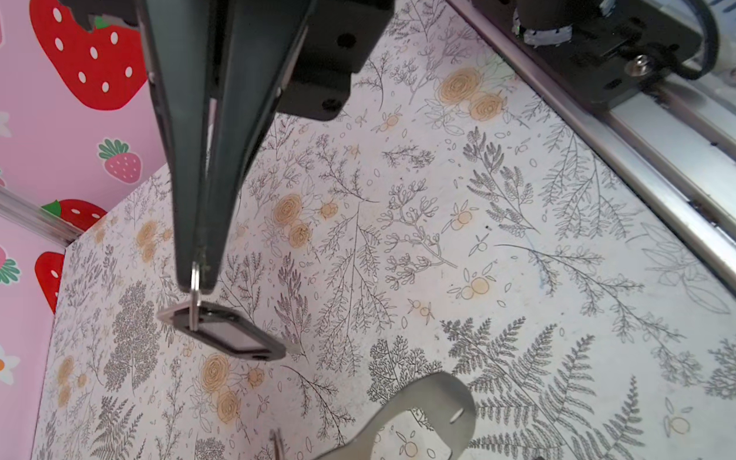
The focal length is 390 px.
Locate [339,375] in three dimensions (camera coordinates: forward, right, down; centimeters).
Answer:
(32.2, -2.5, 11.4)

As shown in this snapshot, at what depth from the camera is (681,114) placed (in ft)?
1.08

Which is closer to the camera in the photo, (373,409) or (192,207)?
(192,207)

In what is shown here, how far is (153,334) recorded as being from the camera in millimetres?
439

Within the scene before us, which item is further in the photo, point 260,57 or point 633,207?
point 633,207

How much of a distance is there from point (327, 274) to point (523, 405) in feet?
0.61

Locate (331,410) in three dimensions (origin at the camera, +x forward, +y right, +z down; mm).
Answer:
(311, -31, 138)

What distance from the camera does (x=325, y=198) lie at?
42.1 centimetres

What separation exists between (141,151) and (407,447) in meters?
0.63

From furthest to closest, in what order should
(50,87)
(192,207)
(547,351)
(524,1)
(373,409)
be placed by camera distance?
(50,87)
(524,1)
(373,409)
(547,351)
(192,207)

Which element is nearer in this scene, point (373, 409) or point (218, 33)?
point (218, 33)

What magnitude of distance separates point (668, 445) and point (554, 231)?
0.437ft

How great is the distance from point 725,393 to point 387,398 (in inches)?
7.14

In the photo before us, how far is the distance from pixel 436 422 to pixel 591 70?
273mm

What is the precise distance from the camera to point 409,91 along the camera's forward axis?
0.44 metres

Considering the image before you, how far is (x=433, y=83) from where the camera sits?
1.421 feet

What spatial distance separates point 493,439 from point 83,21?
296mm

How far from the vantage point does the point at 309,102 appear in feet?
0.50

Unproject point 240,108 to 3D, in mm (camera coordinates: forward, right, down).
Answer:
(93, -31, -27)

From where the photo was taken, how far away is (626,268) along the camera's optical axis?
0.29 meters

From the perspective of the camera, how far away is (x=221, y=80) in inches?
3.68

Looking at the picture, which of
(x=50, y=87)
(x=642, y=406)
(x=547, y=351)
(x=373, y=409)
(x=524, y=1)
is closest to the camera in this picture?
(x=642, y=406)

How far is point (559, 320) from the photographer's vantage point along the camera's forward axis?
0.29 meters
